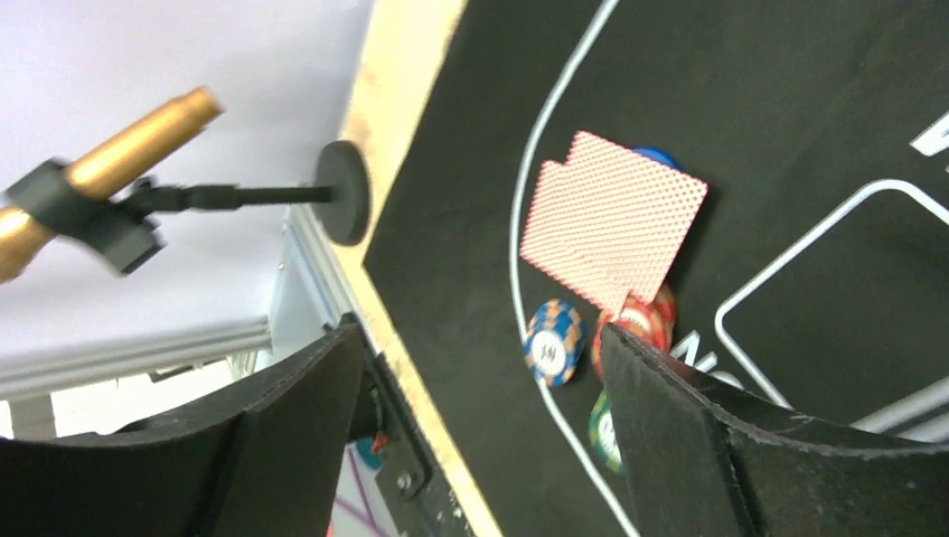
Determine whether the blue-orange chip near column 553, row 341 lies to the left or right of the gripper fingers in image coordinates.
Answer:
right
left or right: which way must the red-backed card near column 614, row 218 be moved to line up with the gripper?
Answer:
left
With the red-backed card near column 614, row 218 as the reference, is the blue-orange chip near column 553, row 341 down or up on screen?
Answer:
down
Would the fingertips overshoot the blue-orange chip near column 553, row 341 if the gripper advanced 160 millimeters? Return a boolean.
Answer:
True
